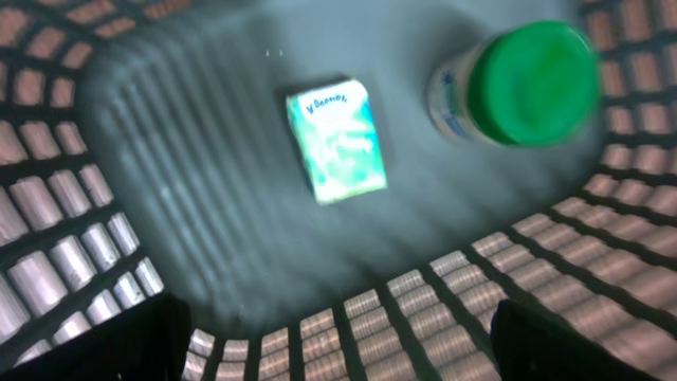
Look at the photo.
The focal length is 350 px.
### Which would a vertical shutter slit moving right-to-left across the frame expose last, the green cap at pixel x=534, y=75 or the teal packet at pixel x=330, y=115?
the teal packet

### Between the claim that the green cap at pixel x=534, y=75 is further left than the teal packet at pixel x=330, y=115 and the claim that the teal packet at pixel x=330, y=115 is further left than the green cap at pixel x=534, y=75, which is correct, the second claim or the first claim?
the second claim

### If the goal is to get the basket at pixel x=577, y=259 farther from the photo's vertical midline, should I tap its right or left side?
left

